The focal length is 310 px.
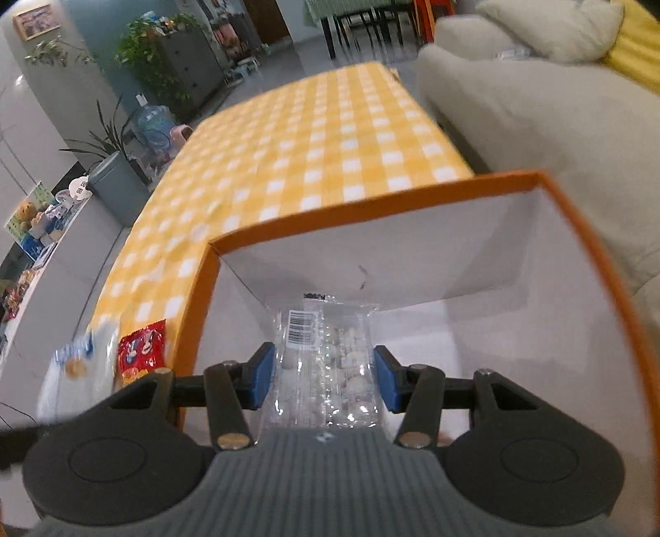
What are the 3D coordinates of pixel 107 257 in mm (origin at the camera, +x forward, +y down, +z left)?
(1391, -115, 1202)

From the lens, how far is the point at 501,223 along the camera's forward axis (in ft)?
0.521

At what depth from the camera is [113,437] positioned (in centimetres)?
4.8

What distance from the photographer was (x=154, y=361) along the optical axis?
27.4 cm

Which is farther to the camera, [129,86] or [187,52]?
[187,52]

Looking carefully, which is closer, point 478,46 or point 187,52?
point 478,46

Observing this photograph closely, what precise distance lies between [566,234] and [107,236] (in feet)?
6.227

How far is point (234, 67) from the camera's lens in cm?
338.3

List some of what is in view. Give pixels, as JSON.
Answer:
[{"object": "open orange box", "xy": [371, 203]}]

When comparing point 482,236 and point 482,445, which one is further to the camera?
point 482,236

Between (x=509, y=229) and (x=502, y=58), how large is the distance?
2.501 ft

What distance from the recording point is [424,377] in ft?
0.276

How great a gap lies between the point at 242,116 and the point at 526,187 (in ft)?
2.464

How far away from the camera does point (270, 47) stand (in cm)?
405.3

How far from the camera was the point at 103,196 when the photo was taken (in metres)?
1.317

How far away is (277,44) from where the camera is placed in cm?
400.5

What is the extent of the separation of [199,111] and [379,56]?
1800 millimetres

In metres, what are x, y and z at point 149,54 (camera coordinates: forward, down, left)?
(1.832, -1.959, 1.539)
